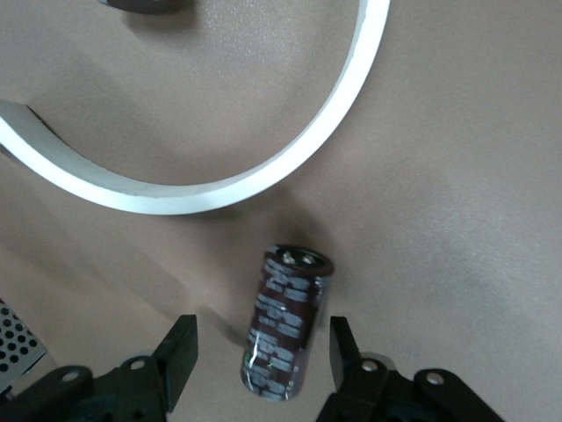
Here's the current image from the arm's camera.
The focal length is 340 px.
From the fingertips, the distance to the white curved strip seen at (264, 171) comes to 0.08 m.
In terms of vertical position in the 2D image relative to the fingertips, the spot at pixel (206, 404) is further down.
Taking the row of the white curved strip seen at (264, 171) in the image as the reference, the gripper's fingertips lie below it.
